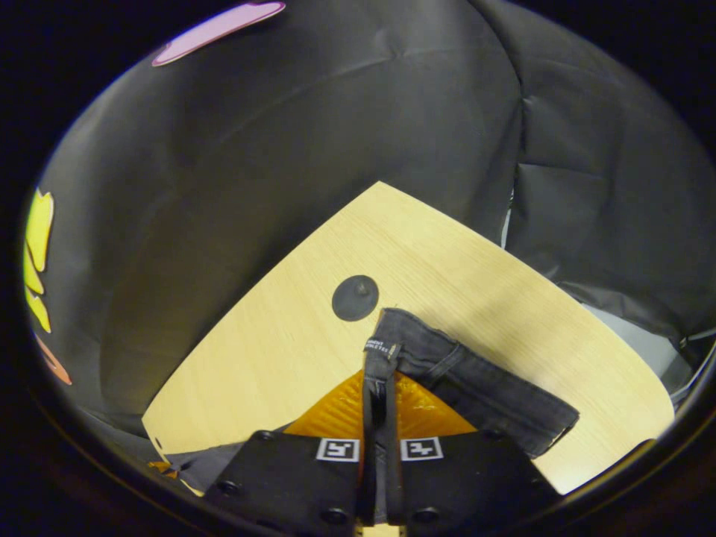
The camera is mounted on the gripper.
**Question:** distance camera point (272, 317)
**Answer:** 30.5 centimetres

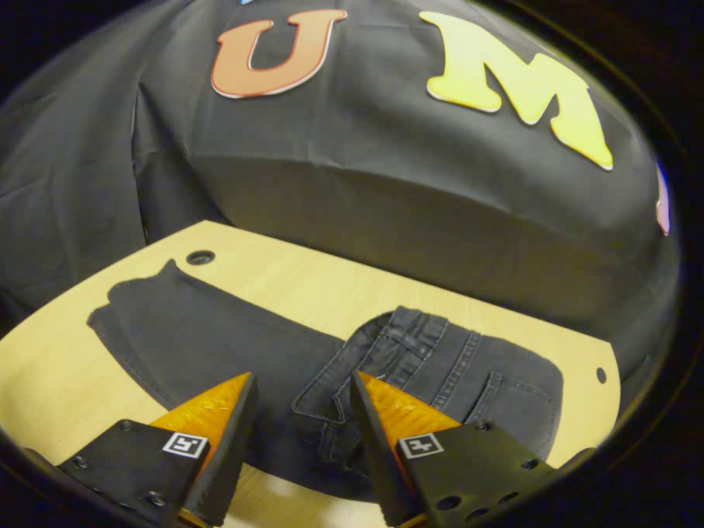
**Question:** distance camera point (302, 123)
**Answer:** 36.4 centimetres

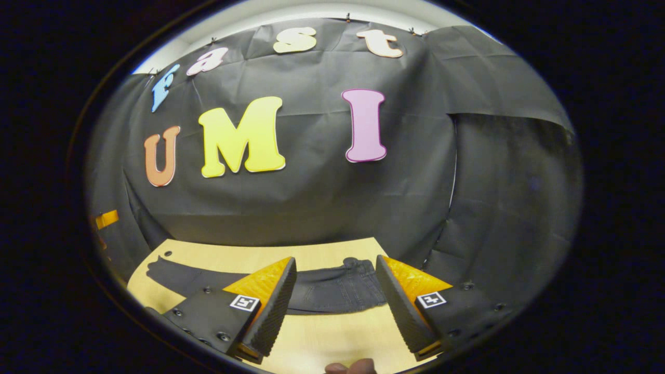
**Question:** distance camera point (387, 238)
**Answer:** 73.1 centimetres

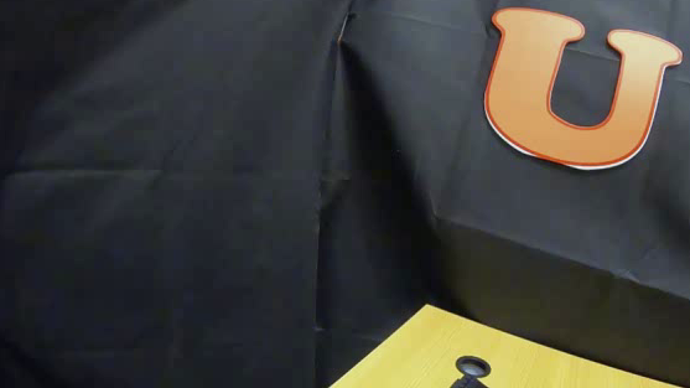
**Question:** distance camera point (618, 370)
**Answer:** 46.4 centimetres

